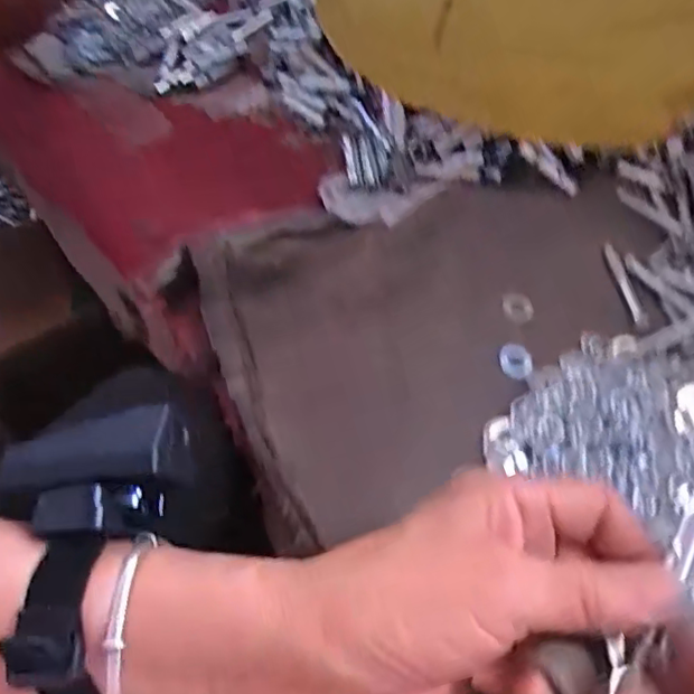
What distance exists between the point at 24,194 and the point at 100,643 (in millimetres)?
567

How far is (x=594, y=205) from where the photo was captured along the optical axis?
16.81 inches

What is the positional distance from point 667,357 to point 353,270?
0.17 m

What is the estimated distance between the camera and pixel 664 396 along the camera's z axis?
315mm

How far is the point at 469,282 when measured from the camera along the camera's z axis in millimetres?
391

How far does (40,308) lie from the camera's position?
2.140 feet

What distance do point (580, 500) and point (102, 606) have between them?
0.17 meters

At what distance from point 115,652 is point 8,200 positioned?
0.56 metres

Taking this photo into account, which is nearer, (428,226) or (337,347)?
(337,347)

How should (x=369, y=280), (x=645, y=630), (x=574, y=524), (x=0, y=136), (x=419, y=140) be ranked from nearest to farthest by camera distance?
(x=645, y=630)
(x=574, y=524)
(x=369, y=280)
(x=419, y=140)
(x=0, y=136)

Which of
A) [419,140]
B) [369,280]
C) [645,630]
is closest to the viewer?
[645,630]

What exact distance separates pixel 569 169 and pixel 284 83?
0.24 meters

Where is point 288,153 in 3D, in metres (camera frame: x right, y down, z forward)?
(-0.045, -0.149, 0.531)

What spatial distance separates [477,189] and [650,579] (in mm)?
294

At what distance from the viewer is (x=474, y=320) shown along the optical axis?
37.7 cm

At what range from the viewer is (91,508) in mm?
244

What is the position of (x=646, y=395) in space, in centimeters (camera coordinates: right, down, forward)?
(13.8, 2.2, 31.7)

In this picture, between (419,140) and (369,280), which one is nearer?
(369,280)

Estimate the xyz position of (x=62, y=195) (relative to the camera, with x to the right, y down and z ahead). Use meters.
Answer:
(-0.275, -0.146, 0.665)

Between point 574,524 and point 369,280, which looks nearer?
point 574,524

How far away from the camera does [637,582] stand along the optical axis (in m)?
0.22

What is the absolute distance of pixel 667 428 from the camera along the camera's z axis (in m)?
0.30

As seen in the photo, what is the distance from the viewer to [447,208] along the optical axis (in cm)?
43.0
